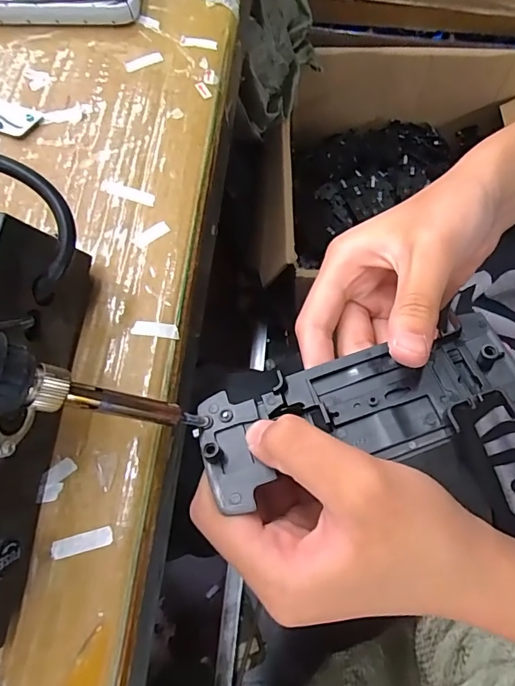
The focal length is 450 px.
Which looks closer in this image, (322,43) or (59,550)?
(59,550)

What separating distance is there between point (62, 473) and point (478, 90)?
3.177 ft

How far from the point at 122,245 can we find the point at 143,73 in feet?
0.332

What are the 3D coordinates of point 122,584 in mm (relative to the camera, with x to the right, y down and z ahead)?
(-46, 84, 169)

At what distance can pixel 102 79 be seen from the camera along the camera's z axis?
9.20 inches

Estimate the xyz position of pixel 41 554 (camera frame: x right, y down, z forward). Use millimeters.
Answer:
(-74, 73, 171)

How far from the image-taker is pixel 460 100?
83.4cm

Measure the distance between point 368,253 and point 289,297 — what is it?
52.0cm

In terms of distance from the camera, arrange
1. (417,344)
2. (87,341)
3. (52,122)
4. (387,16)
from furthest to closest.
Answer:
(387,16) > (52,122) > (87,341) > (417,344)

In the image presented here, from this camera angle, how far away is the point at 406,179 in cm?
74.3

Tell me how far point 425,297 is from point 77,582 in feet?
0.530

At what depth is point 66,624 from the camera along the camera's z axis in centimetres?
16.5

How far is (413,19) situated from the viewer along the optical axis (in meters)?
0.751

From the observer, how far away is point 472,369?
0.179 m

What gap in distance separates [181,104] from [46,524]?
0.651ft

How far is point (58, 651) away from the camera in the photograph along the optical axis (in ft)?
0.534

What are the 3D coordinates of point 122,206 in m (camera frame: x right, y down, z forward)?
(-0.061, -0.064, 0.213)

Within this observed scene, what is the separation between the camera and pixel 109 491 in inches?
6.96

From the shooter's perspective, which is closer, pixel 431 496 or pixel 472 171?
pixel 431 496

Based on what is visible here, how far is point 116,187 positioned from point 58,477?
0.127 metres

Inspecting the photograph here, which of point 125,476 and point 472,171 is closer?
point 125,476

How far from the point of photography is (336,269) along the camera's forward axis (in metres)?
0.199

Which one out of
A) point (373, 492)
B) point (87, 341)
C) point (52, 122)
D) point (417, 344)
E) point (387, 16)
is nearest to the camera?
point (373, 492)
